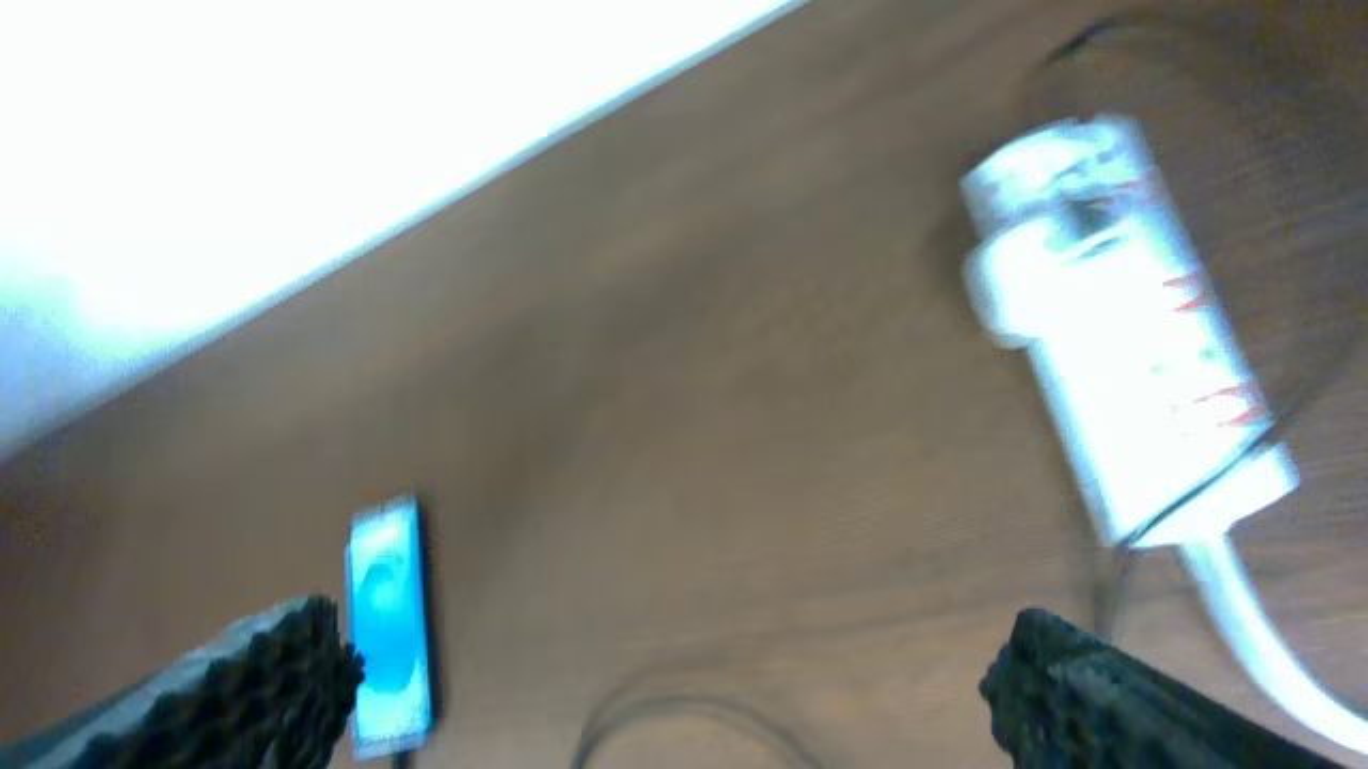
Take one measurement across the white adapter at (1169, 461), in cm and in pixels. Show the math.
Real size ≈ 28.4 cm
Opposite edges: (1019, 138), (1286, 711)
Size in pixels = sqrt((1286 - 1019)^2 + (711 - 138)^2) = 632 px
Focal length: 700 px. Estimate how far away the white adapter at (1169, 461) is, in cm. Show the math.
Depth = focal length * real size / size in pixels = 700 * 28.4 / 632 = 31.5 cm
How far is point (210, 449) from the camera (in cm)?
66.0
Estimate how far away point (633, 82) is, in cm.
52.5
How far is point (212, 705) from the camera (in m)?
0.07
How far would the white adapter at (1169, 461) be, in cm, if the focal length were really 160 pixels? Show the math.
Depth = focal length * real size / size in pixels = 160 * 28.4 / 632 = 7.2 cm
